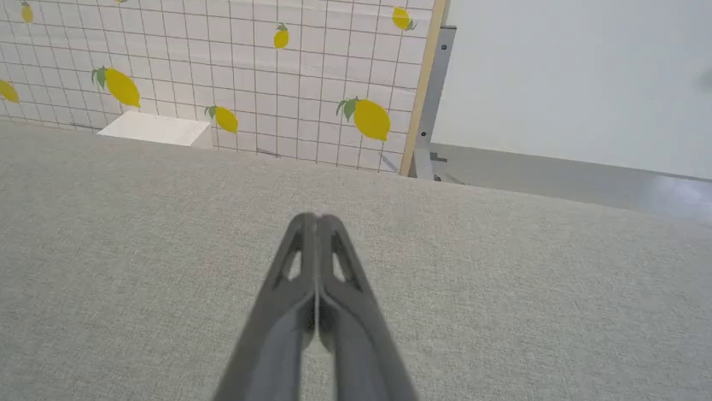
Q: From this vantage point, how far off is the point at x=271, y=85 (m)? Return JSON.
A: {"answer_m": 0.881}
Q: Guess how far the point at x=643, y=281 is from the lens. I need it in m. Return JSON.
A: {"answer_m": 0.348}
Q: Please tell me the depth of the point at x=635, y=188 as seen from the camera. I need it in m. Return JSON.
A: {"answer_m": 1.127}
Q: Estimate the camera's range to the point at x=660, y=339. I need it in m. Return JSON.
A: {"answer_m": 0.300}
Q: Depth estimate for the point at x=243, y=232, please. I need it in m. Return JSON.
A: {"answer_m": 0.320}
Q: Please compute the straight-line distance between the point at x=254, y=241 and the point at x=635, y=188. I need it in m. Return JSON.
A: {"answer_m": 1.118}
